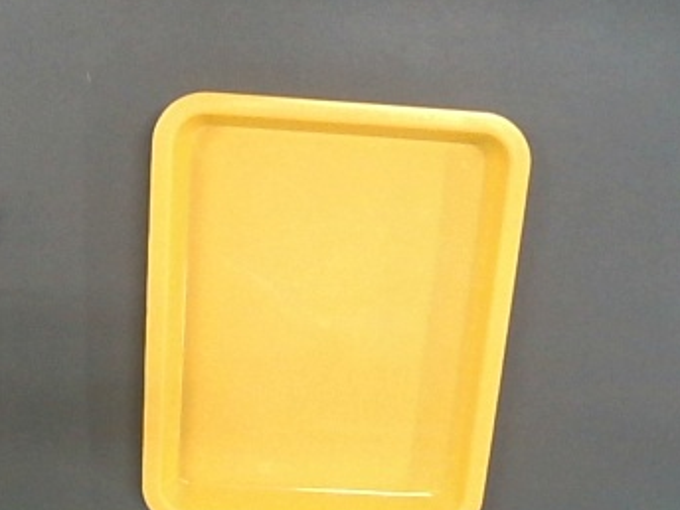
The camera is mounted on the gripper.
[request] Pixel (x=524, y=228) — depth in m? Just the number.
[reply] 0.591
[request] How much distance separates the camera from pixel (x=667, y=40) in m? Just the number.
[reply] 0.574
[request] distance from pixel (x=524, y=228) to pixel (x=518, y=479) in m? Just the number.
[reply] 0.207
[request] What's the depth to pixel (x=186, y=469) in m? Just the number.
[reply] 0.599
